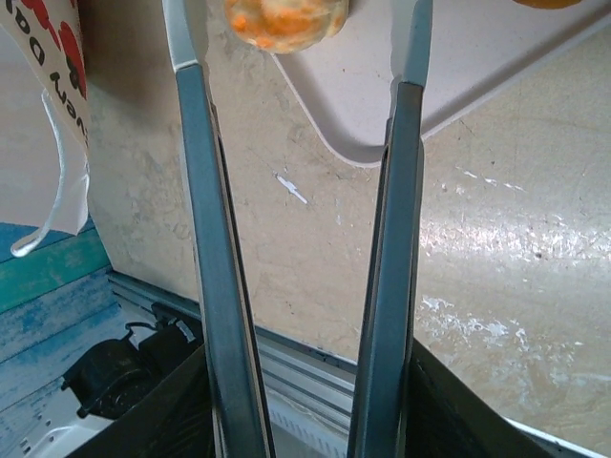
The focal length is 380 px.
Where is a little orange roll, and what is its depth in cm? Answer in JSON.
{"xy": [286, 19], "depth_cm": 16.9}
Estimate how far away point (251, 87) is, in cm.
26.7
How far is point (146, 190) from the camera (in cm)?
45.8
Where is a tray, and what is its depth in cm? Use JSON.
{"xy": [358, 95], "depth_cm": 20.8}
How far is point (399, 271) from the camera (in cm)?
7.8
